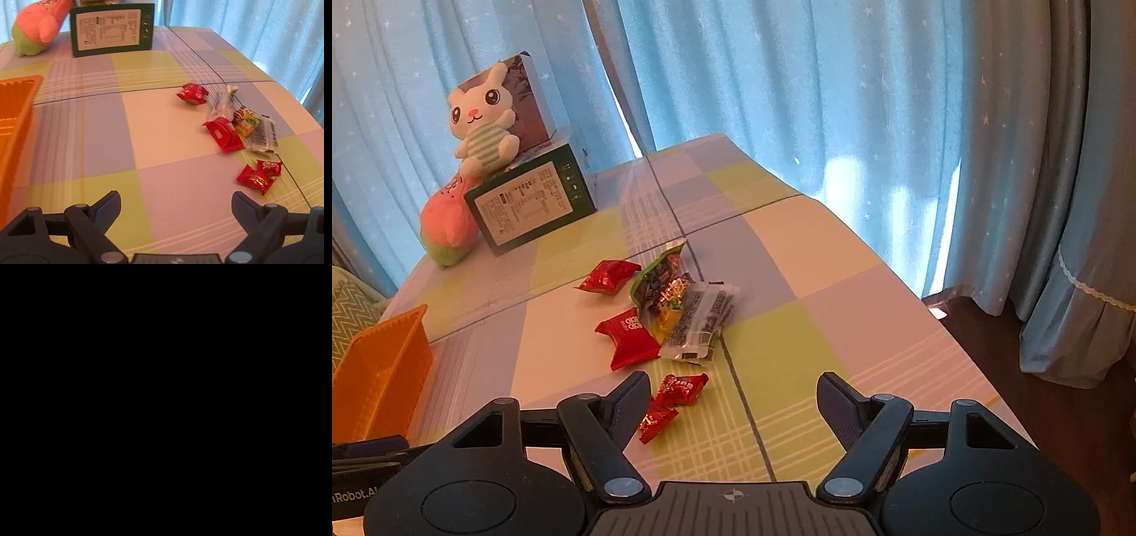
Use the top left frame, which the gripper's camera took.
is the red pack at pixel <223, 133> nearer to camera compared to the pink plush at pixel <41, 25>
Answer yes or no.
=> yes
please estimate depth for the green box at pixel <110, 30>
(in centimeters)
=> around 48 cm
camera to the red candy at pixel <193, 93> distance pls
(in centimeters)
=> around 37 cm
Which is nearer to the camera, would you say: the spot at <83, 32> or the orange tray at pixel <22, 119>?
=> the orange tray at pixel <22, 119>
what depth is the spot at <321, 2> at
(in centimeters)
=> around 63 cm
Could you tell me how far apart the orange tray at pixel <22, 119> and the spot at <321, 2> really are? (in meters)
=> around 1.08 m
